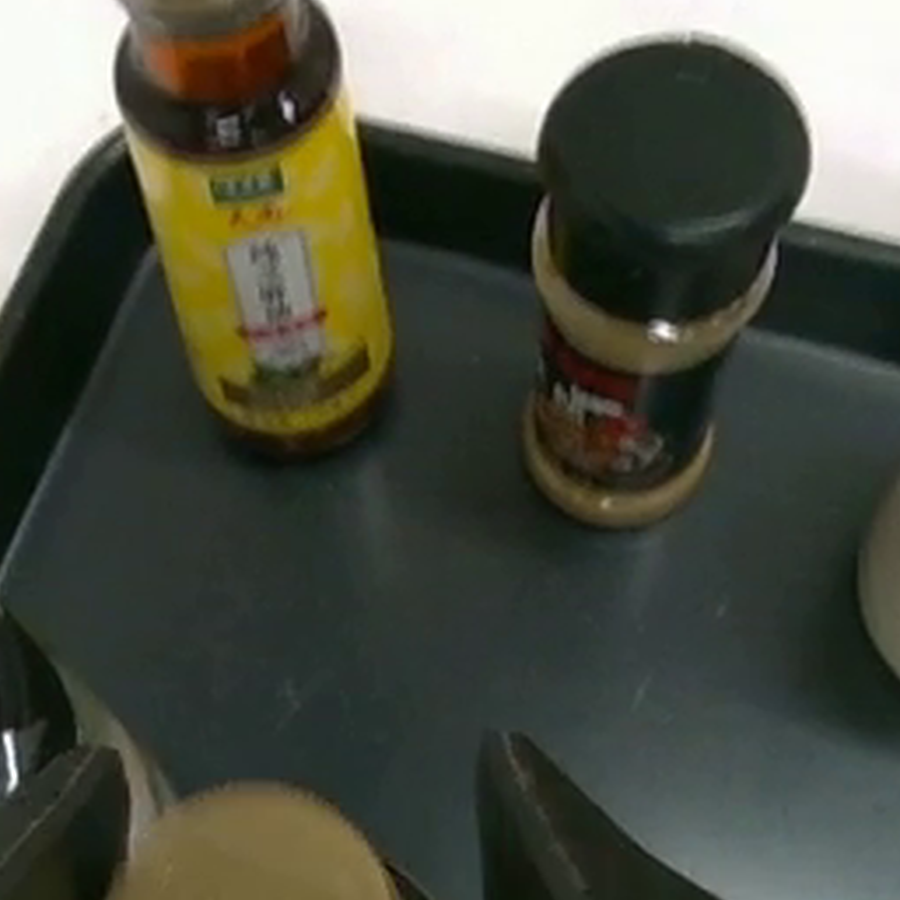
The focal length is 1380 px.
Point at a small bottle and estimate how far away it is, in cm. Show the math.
Location: (225, 64)
Edge pixels: (124, 116), (341, 73)
Apparent span = √((341 − 124)² + (116 − 73)²) = 221 px
Actual span ≈ 3.5 cm
Depth = focal length × actual span / apparent span = 1380 × 3.5 / 221 = 21.9 cm
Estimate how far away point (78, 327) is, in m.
0.32
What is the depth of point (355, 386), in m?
0.29
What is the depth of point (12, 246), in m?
0.34
